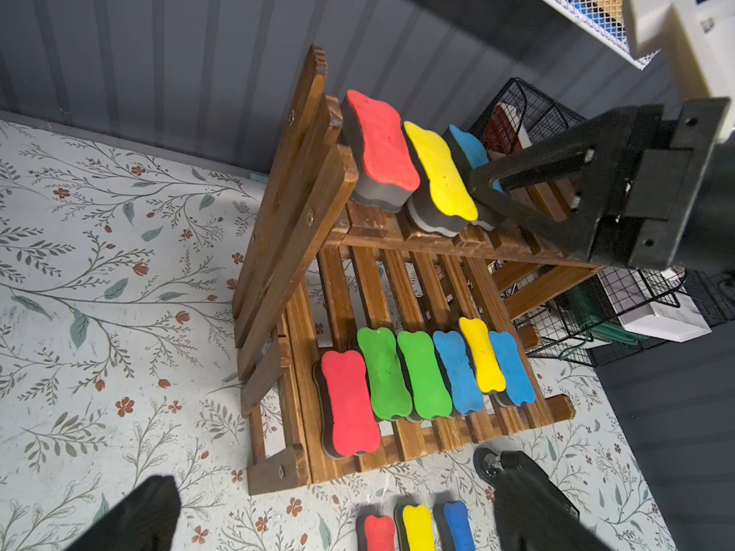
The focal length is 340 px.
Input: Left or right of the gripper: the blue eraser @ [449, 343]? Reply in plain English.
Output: The side of the gripper that the blue eraser @ [449, 343] is on is the right.
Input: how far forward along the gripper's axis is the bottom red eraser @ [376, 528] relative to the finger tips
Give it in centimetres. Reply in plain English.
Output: For the fingertips to be even with the bottom red eraser @ [376, 528], the arm must advance 15.3 centimetres.
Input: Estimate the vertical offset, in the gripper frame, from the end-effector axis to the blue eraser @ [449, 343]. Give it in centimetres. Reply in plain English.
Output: The up/down move of the end effector in its own frame that lines it up with the blue eraser @ [449, 343] is 8.2 centimetres down.
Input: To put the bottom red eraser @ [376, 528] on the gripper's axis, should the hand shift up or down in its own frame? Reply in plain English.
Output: To aim directly at the bottom red eraser @ [376, 528], the end effector must shift, in its own frame, down.
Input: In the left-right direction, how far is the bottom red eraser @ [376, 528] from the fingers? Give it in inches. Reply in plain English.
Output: The left-right offset of the bottom red eraser @ [376, 528] with respect to the end effector is 1.9 inches right.
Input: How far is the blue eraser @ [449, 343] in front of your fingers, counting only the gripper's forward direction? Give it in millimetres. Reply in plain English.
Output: The along-axis distance from the fingertips to the blue eraser @ [449, 343] works out to 195 millimetres.
